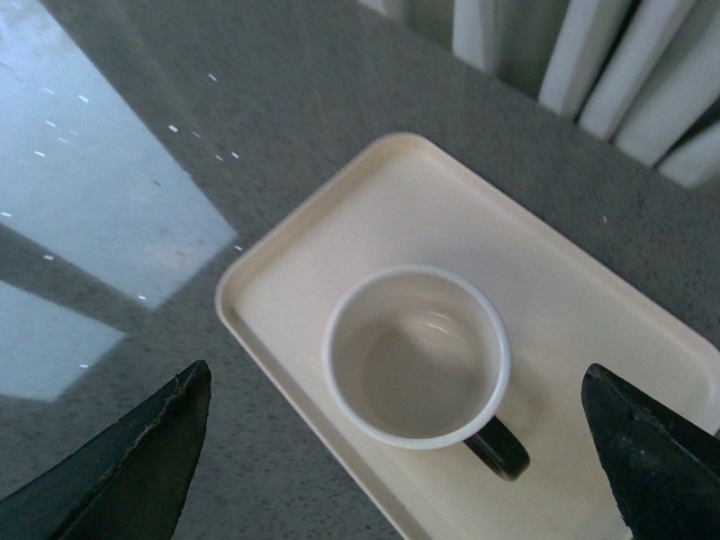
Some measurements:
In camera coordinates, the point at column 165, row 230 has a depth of 17.0 inches.
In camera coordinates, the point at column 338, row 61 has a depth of 20.5 inches.
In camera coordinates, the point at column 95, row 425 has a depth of 13.7 inches.
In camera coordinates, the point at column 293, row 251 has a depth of 15.9 inches.
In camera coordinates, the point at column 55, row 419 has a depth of 13.9 inches.
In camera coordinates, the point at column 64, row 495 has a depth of 2.4 inches.
